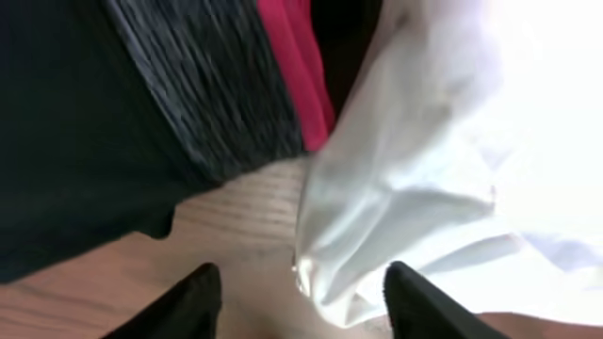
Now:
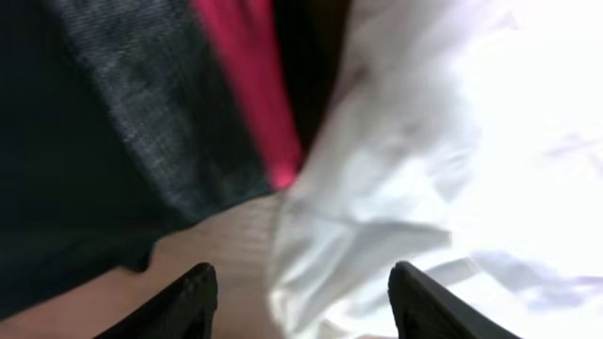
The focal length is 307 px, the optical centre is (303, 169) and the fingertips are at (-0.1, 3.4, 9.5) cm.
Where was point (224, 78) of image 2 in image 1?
[252, 16]
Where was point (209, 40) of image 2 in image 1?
out of view
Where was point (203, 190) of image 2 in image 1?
[227, 147]
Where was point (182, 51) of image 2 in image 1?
out of view
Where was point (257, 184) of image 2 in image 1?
[286, 141]
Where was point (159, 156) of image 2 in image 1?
[180, 105]
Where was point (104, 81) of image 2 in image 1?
[118, 15]
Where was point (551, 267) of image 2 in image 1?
out of view
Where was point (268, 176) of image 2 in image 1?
[299, 133]
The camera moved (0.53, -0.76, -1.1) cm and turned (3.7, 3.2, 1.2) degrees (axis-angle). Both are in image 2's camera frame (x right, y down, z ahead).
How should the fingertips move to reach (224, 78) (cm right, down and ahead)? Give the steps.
Same point in image 1: (252, 16)
Lens distortion: small
With the camera's turn undone = (252, 16) rotated by (-3.7, -3.2, -1.2) degrees = (233, 40)
Disparity in y = 40 - 78 = -38 px
Pixels from centre = 40 - 169 = -129 px
Depth = (focal length * move down - pixels from centre * move ahead) / disparity = (307 * (-0.76) - (-129) * (-1.1)) / (-38) = (-233.32 - 141.9) / (-38) = -375.22 / (-38) = 9.9 cm
Right of the camera = (x - centre x) * depth / focal length = (224 - 303) * 9.9 / 307 = -2.5 cm
Down from the camera = (y - centre y) * depth / focal length = (78 - 169) * 9.9 / 307 = -2.9 cm
From the fingertips = (right, down, depth) - fingertips = (-2.5, -2.9, 9.9) - (-0.1, 3.4, 9.5) = (-2.4, -6.3, 0.4) cm
Would closing now pinch that exact spot? no
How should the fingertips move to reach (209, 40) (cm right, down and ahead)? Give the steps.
Same point in image 1: out of view, so can't triangulate
Depth: about 9.3 cm
Right of the camera = (x - centre x) * depth / focal length = (209 - 303) * 9.3 / 307 = -2.8 cm
Down from the camera = (y - centre y) * depth / focal length = (40 - 169) * 9.3 / 307 = -3.9 cm
From the fingertips = (right, down, depth) - fingertips = (-2.8, -3.9, 9.3) - (-0.1, 3.4, 9.5) = (-2.7, -7.3, -0.2) cm
Would closing now pinch that exact spot? no
